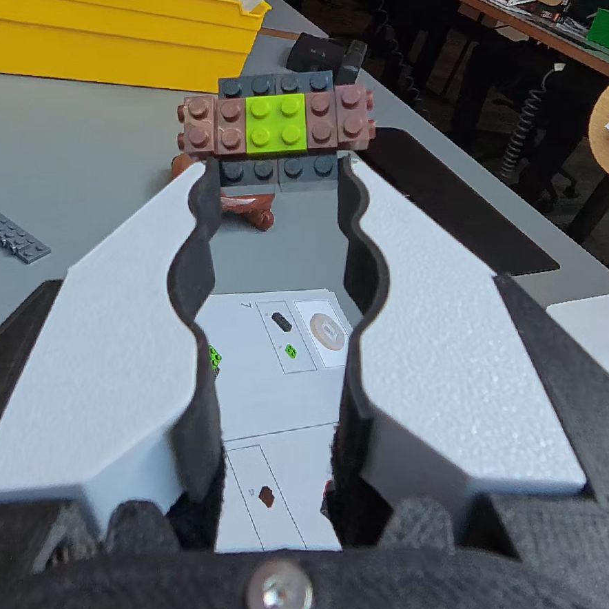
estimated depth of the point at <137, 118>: 47cm
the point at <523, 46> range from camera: 182cm
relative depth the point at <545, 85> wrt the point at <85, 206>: 131cm
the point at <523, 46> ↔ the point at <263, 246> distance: 185cm
